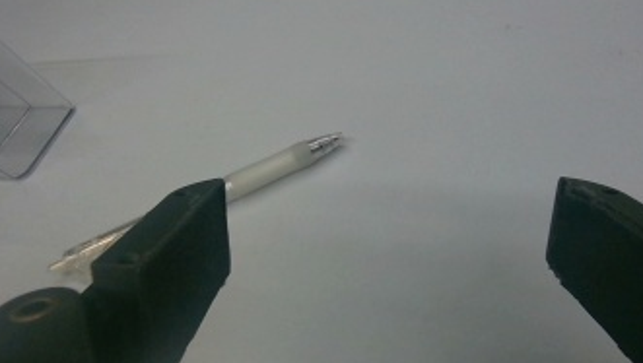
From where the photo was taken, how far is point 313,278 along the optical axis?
0.534 ft

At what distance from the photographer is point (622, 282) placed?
7.3cm

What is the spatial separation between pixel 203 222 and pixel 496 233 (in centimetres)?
10.7

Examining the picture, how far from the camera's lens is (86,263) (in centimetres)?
20.0

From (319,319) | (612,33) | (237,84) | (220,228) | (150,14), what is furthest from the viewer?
(150,14)

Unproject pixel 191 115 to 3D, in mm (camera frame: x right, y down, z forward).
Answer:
(-73, -37, 242)

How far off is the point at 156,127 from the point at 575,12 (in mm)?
228

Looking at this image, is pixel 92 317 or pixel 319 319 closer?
pixel 92 317

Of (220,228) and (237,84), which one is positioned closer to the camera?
(220,228)

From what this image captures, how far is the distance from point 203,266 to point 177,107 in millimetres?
183

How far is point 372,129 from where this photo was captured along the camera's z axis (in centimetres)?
19.4

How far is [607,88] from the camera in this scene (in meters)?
0.166

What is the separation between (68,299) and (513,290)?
12.6cm

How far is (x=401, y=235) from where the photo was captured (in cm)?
16.1

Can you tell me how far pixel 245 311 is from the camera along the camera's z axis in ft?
0.539

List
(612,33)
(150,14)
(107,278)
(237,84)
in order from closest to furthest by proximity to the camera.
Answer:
1. (107,278)
2. (612,33)
3. (237,84)
4. (150,14)

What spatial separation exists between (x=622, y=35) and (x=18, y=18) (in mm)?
476

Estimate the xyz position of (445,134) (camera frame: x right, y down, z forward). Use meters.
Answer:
(0.054, -0.020, 0.179)

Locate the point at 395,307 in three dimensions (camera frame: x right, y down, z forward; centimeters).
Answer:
(2.6, 4.4, 14.7)

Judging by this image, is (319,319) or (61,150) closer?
(319,319)

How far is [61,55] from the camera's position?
33.3 cm

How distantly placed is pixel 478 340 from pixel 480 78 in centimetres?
11.7

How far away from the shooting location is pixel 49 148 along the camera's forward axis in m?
0.267
